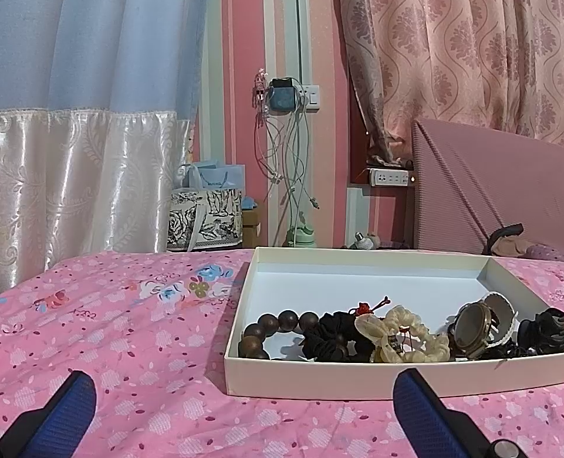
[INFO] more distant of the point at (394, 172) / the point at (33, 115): The point at (394, 172).
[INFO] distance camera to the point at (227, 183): 48in.
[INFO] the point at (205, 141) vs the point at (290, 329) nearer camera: The point at (290, 329).
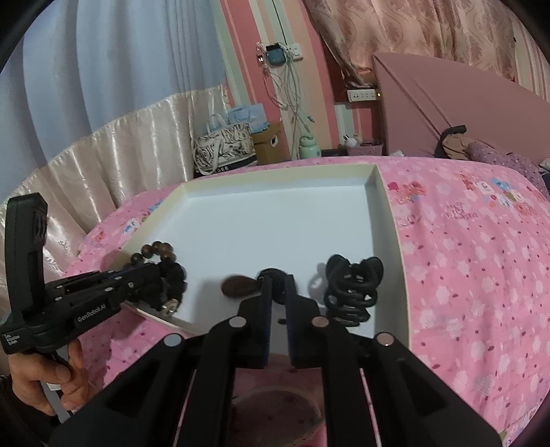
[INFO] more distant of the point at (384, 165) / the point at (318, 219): The point at (384, 165).
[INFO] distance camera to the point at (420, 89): 26in.
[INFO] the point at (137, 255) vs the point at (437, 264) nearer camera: The point at (437, 264).
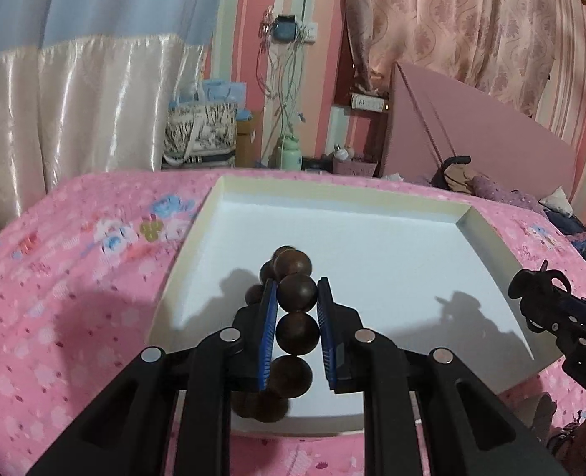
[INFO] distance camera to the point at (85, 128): 13in.
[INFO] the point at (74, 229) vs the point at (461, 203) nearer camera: The point at (74, 229).
